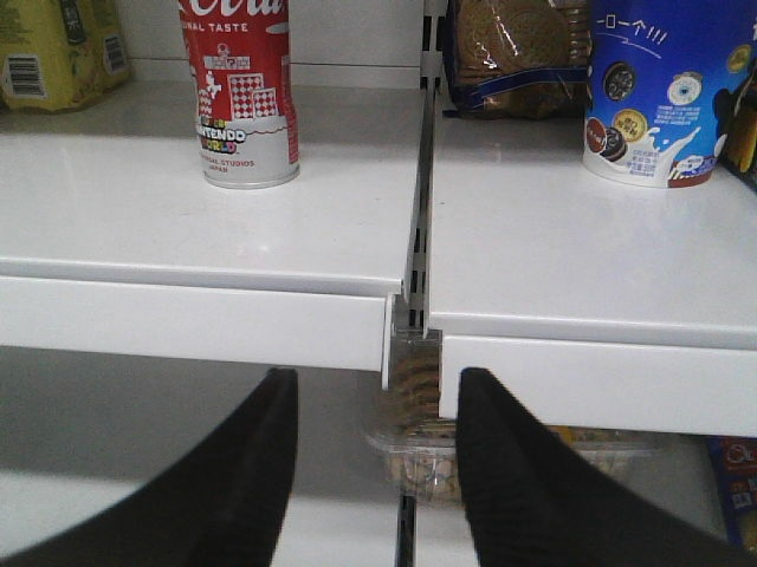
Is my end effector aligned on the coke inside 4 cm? nope
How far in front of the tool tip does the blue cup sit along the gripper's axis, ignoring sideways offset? 18.7 cm
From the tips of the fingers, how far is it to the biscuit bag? 33.8 cm
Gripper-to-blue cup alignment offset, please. right 13.4 cm, up 4.6 cm
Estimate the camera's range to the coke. 28.4 cm
